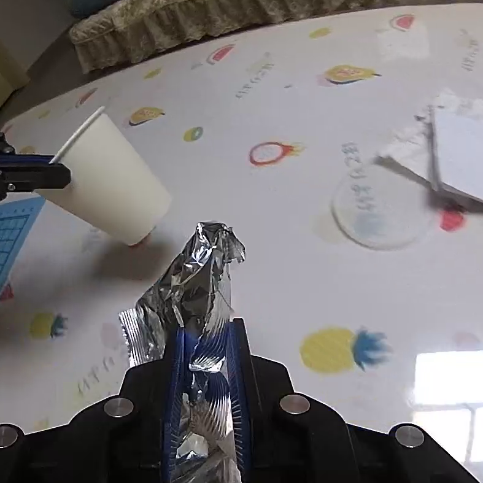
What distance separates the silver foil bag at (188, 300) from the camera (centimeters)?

Approximately 14.1 centimeters.

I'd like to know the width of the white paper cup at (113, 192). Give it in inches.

Approximately 2.5 inches.

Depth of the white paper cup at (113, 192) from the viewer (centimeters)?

Approximately 25.9 centimeters.

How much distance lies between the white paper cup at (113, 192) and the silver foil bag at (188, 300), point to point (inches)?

Approximately 5.6 inches.

